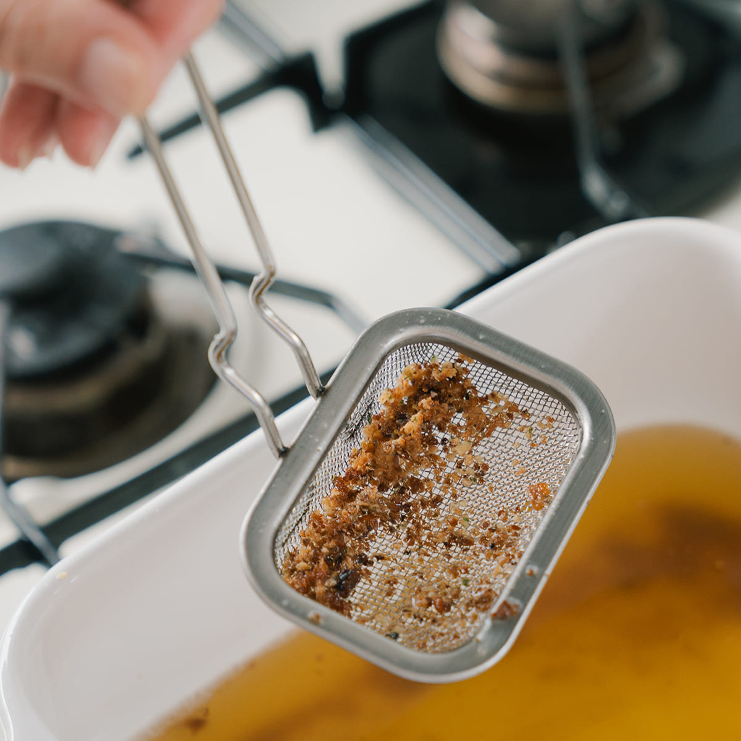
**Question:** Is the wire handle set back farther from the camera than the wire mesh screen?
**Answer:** No.

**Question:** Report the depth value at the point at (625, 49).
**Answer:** I'd say 0.427 meters.

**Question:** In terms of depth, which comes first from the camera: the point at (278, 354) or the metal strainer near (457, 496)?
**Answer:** That would be the metal strainer near (457, 496).

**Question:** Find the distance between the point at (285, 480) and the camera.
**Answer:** Its depth is about 0.304 meters.

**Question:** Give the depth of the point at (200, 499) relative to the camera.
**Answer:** Around 0.330 meters.

